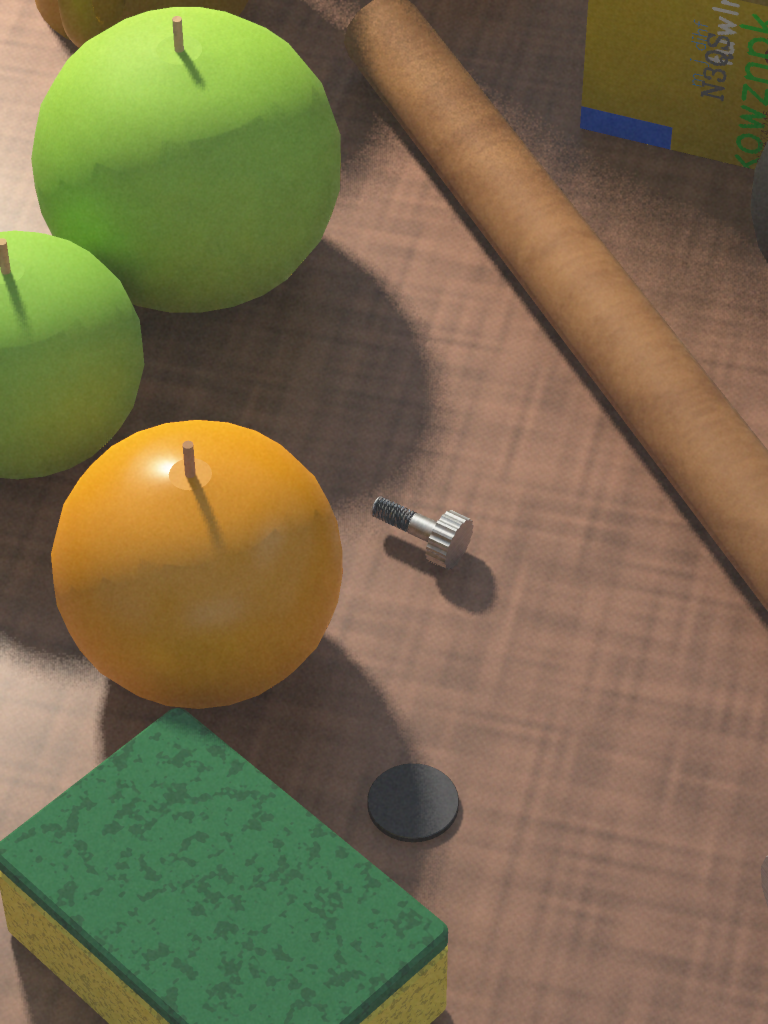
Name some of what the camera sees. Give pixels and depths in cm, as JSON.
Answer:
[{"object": "bolt", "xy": [438, 534], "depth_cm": 70.7}]

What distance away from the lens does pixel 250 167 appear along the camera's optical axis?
0.725 m

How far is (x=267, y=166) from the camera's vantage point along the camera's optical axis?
28.64 inches

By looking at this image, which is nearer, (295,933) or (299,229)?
(295,933)

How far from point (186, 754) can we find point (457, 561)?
0.364 feet

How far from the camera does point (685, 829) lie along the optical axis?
26.09 inches

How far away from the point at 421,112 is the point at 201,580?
0.215 metres

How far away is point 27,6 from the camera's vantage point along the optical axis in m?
0.867

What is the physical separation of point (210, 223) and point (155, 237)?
15 millimetres

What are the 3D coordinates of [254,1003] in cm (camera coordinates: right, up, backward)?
(-2.8, -10.5, -59.3)

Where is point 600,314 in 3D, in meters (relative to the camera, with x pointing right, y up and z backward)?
(0.058, 0.053, -0.743)

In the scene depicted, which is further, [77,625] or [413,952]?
[77,625]

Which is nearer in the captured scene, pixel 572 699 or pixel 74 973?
pixel 74 973

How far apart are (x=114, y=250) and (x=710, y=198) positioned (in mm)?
183

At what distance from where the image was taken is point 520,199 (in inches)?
30.39

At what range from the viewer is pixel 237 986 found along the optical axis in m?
0.596

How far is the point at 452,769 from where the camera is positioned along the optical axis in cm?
67.4

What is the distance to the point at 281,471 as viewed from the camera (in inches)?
25.94
